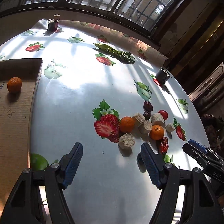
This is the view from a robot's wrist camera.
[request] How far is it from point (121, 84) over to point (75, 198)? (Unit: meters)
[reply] 0.289 m.
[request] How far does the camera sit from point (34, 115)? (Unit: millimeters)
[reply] 147 mm.
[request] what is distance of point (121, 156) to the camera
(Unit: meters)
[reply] 0.175 m.
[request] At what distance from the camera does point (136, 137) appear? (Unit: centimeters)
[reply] 21.5 cm.
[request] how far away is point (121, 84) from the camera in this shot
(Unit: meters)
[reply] 0.298 m.
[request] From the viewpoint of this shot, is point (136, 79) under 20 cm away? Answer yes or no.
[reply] No.
